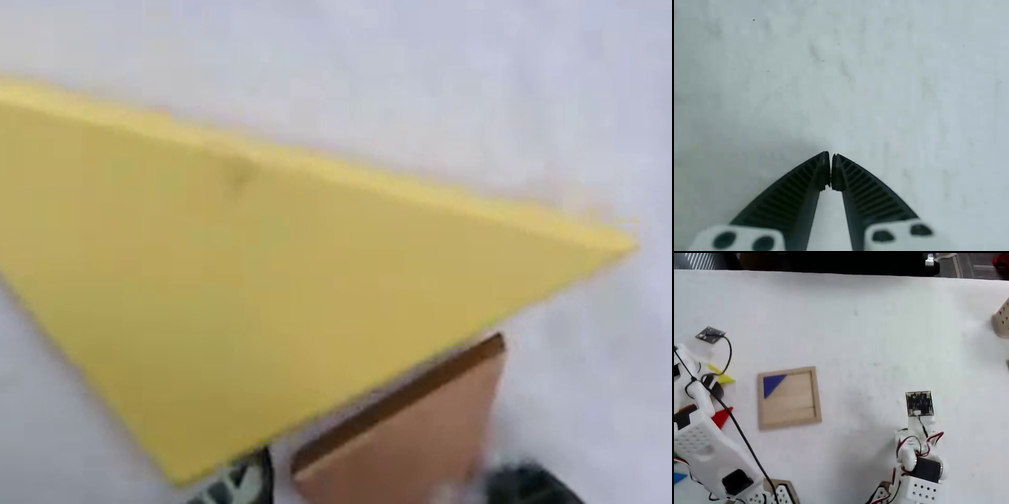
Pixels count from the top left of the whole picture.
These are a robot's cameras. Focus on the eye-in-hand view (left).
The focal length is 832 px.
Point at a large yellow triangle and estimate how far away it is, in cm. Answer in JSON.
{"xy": [210, 289], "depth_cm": 11.0}
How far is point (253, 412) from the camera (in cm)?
11.7
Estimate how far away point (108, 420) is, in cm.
12.3
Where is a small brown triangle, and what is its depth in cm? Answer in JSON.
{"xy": [401, 475], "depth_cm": 12.2}
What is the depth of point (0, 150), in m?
0.105
